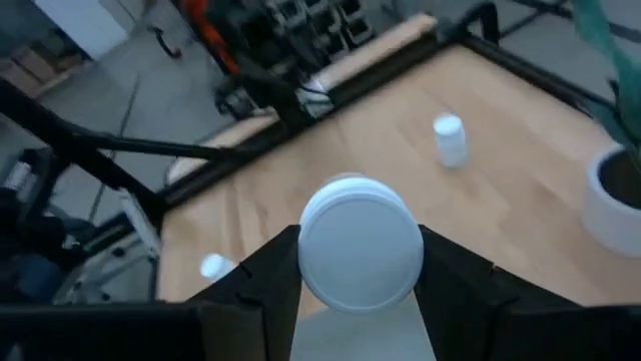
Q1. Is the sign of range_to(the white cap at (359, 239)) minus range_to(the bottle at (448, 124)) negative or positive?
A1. negative

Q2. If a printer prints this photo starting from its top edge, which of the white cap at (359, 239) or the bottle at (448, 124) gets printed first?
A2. the bottle

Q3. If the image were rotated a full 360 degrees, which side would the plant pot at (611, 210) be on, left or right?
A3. right

